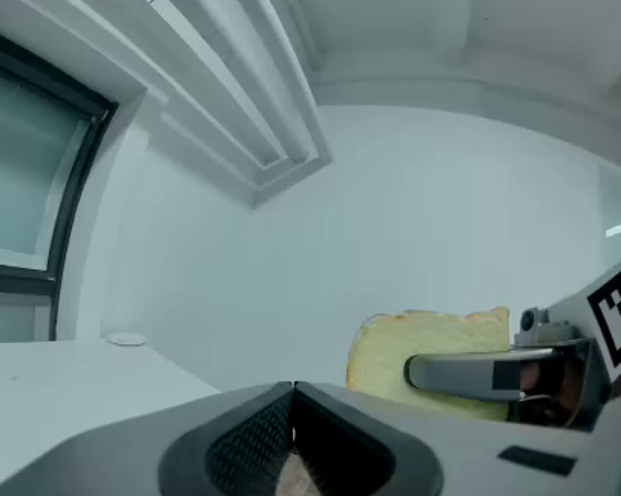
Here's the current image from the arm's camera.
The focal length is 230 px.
* **estimated depth of point (456,130) (meters):** 1.28
* **point (276,254) observed depth (meters):** 1.44
* **estimated depth of point (134,146) (meters):** 0.74
